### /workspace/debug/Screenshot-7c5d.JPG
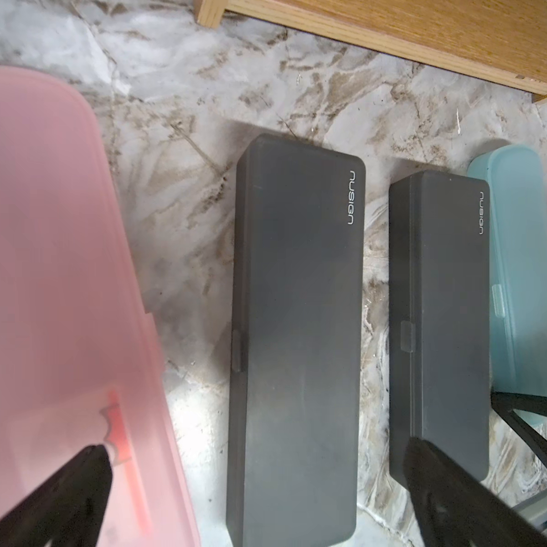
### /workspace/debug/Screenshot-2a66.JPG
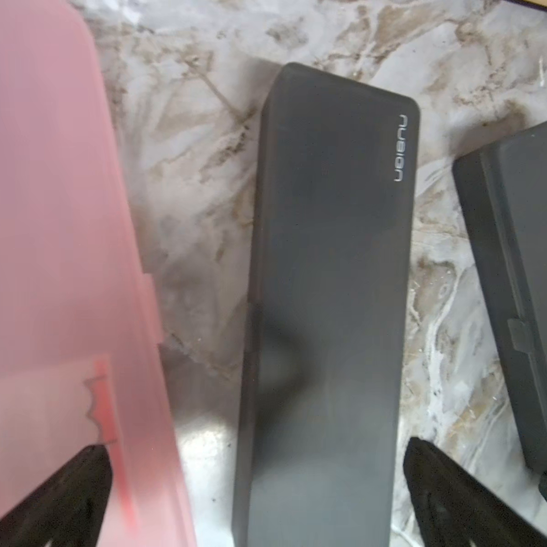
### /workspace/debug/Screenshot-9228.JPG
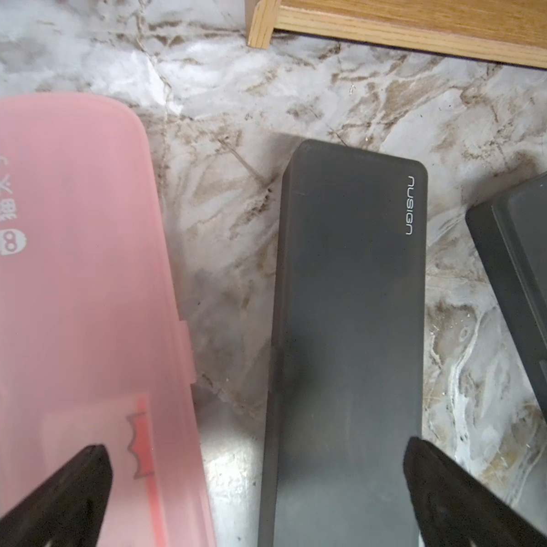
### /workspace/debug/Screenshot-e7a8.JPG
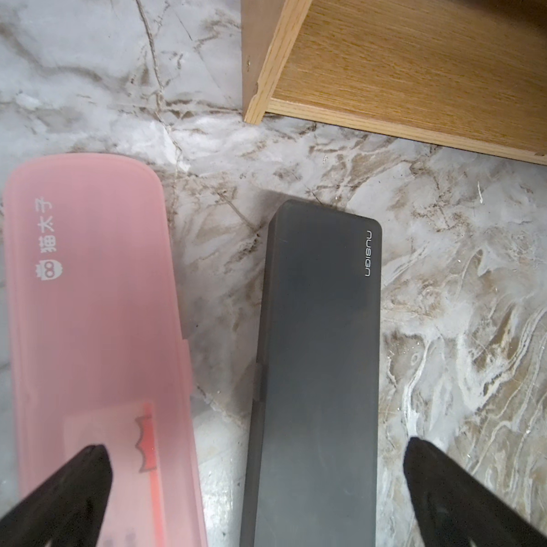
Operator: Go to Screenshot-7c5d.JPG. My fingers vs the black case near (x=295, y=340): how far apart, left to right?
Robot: right by 0.018 meters
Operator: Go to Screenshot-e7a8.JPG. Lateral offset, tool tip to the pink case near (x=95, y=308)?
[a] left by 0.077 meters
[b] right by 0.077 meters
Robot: [a] left by 0.077 meters
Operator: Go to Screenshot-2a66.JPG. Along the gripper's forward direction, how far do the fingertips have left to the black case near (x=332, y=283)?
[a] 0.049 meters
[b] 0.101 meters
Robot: [a] 0.049 meters
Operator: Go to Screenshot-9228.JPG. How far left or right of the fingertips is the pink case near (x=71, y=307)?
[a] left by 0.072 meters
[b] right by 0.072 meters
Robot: [a] left by 0.072 meters
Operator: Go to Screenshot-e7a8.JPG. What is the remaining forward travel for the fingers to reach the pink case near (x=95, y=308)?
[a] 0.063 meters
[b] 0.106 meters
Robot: [a] 0.063 meters
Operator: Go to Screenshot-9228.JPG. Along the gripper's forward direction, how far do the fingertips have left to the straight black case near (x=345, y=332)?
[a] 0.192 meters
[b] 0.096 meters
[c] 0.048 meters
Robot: [c] 0.048 meters
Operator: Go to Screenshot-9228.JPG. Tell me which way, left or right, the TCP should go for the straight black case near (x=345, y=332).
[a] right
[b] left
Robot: [a] right
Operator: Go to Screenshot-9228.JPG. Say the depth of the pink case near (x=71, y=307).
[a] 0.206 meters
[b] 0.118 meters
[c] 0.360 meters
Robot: [b] 0.118 meters
